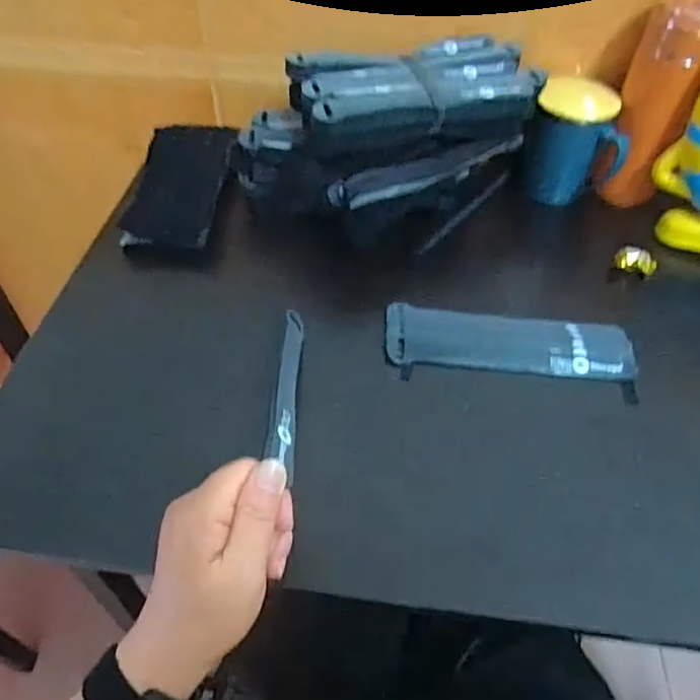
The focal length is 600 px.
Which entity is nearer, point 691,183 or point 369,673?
point 369,673

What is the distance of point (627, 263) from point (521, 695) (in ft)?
1.250

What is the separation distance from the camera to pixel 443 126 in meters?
0.522

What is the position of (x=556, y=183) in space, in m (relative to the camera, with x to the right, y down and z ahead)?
(0.216, -0.174, 0.625)

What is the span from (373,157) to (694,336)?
1.065 ft

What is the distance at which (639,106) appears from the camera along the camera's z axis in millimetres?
558

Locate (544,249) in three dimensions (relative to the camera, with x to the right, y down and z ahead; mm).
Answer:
(208, -108, 640)

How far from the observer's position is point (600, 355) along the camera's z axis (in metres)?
0.488

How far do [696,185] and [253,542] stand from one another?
503 mm

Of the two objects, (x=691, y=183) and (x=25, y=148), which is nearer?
(x=691, y=183)

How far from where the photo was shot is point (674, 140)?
55.0 cm

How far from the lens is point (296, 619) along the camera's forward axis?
51.3 centimetres

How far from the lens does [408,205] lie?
1.840 feet

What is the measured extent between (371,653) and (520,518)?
172 mm

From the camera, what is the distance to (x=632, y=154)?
22.73 inches

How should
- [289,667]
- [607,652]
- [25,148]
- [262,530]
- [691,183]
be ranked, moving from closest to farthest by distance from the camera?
[262,530]
[289,667]
[691,183]
[25,148]
[607,652]

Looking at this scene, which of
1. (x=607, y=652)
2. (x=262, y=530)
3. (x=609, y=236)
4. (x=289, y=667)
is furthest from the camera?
(x=607, y=652)

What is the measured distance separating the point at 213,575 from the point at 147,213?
0.388m

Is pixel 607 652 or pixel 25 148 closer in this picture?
pixel 25 148

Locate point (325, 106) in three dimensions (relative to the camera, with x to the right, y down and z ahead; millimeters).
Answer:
(-21, -204, 500)

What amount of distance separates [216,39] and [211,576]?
0.839 m

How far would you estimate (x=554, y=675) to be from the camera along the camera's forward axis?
19.17 inches

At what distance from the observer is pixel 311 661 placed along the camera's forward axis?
1.630ft
